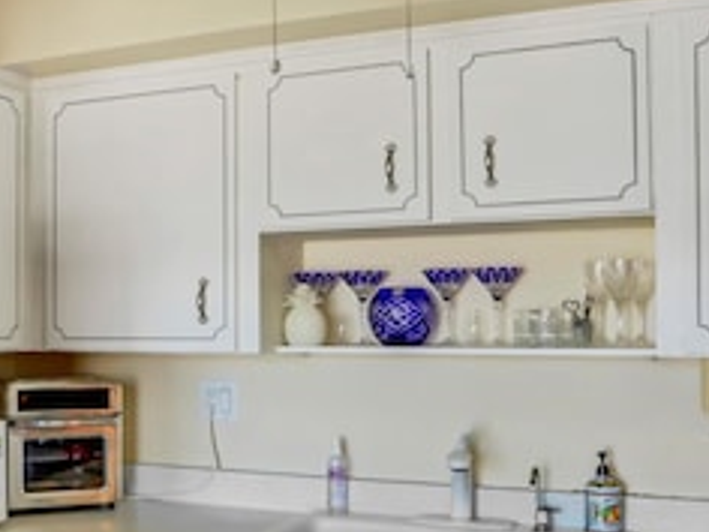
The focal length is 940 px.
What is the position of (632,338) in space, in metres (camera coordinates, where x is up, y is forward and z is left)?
(-0.18, 2.38, -0.66)

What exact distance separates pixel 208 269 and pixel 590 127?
100cm

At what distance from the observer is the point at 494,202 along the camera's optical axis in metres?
2.28

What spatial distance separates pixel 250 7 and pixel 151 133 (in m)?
0.46

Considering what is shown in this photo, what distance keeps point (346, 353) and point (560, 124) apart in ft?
2.49

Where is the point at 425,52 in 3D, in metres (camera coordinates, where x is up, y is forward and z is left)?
(0.51, 2.35, -0.16)

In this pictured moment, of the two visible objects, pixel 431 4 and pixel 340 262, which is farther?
pixel 340 262

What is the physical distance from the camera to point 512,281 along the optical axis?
2.46 metres

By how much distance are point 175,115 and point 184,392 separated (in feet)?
2.70

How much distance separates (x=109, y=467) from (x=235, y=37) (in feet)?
4.08

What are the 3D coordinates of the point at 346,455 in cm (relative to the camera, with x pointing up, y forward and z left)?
(-53, 261, 3)

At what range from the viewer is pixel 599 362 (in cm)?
245

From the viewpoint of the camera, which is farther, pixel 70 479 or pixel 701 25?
pixel 70 479

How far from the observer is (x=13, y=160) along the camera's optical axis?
8.49 feet

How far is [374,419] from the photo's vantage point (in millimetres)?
2600

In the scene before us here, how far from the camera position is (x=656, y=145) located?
220 cm

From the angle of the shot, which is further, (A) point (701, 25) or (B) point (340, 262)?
(B) point (340, 262)

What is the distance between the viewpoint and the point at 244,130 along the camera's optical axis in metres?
2.48

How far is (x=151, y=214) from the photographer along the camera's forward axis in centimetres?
255

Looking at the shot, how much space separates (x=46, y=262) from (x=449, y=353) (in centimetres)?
118

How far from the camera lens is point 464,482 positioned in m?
2.44
